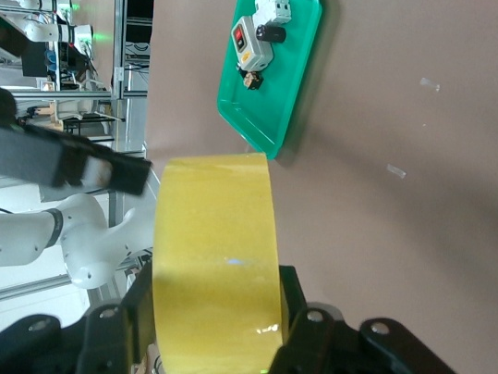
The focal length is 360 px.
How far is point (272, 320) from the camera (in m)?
0.136
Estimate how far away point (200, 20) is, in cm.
100.9
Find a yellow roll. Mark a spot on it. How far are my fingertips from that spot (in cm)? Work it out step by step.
Where the fingertips would meet: pixel (222, 283), depth ≈ 16.4 cm
Yellow roll: pixel (216, 263), depth ≈ 14.1 cm
Forward = object depth - fingertip depth = 14.1 - 16.4 = -2.3 cm
Right of the fingertips ≈ -0.1 cm
Down from the fingertips ≈ -1.6 cm
Distance = √(forward² + right² + down²) = √((-2.3)² + (-0.1)² + (-1.6)²) = 2.8 cm
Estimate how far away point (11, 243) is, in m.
0.719
